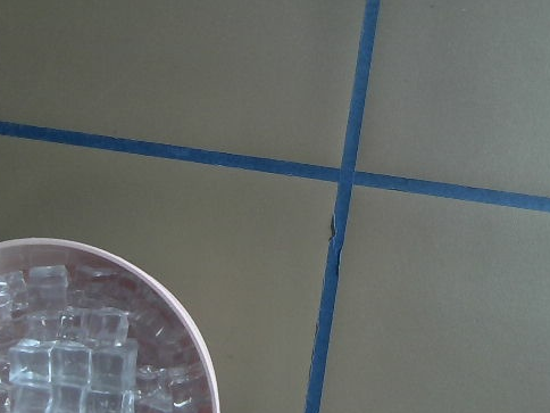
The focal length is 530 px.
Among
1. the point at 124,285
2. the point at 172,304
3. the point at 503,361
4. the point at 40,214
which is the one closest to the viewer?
the point at 172,304

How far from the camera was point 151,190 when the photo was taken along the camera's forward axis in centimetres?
39.0

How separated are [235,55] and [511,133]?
209mm

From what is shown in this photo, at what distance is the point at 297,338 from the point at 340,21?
234 millimetres

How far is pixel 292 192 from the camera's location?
15.03 inches

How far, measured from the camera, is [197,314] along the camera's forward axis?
1.248 feet

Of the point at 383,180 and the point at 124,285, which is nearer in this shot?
the point at 124,285

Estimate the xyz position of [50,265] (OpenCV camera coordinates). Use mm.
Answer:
(-142, 38, 338)

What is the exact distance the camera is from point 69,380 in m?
0.32

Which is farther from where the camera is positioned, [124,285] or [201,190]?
[201,190]

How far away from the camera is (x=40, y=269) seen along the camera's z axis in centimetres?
33.8

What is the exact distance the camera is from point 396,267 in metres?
0.37

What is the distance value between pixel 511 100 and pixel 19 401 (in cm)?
38.4

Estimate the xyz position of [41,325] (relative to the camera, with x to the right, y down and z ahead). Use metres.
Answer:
(-0.147, 0.075, 0.335)

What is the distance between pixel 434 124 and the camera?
0.38m

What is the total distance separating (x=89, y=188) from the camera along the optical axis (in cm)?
39.3

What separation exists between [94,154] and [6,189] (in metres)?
0.07

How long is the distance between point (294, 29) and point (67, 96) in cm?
17.6

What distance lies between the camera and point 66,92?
0.40 meters

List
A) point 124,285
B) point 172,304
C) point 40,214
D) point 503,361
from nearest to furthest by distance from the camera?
point 172,304 → point 124,285 → point 503,361 → point 40,214

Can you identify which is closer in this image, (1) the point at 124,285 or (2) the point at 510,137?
(1) the point at 124,285

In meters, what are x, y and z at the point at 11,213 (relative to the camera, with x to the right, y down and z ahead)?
(-0.195, 0.005, 0.396)

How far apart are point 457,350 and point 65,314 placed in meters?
0.27
